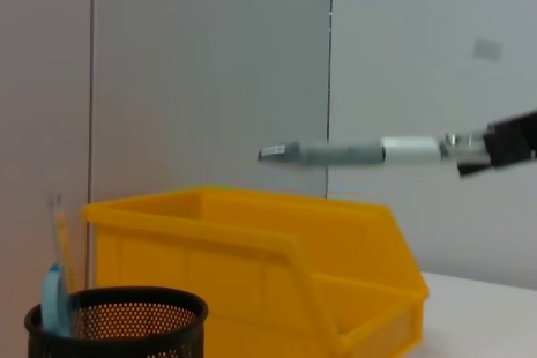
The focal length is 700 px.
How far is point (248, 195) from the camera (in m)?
0.603
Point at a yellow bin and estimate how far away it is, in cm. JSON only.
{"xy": [312, 285], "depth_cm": 41.7}
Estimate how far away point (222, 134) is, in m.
0.693
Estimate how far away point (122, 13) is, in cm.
56.8
